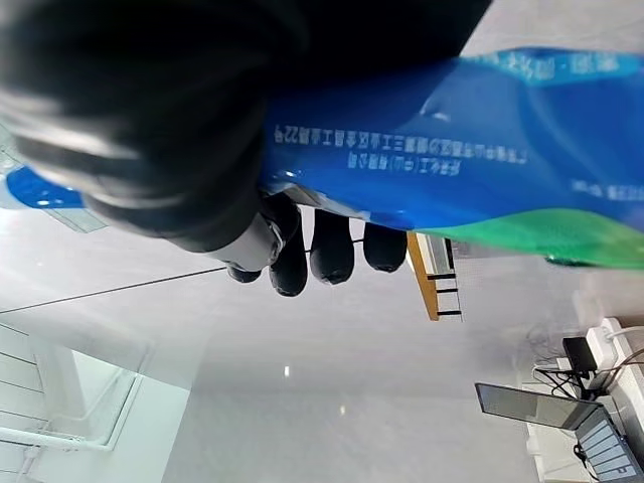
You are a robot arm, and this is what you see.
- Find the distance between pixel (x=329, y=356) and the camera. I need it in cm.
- 105.2 centimeters.
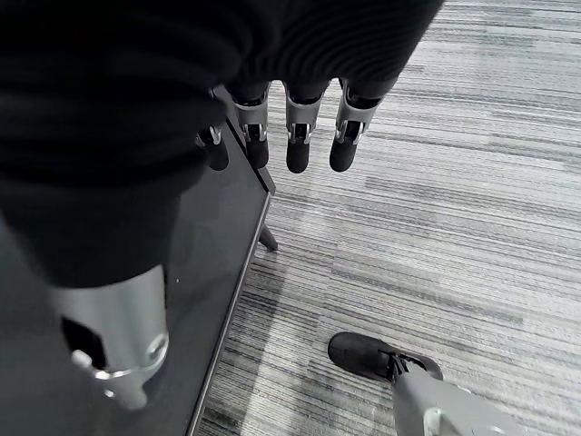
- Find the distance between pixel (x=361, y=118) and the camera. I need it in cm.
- 13.3 centimeters.
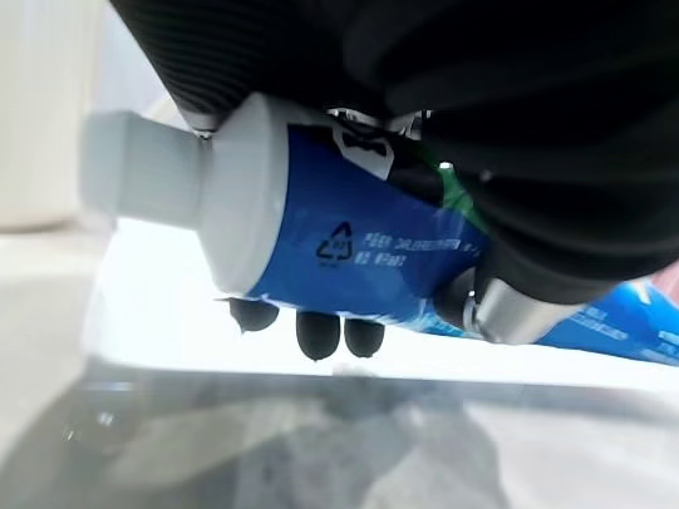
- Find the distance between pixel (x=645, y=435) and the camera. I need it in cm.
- 17.7 centimeters.
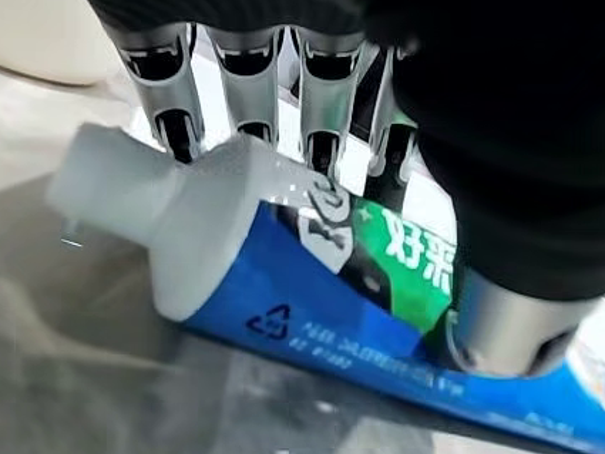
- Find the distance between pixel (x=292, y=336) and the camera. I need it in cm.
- 12.2 centimeters.
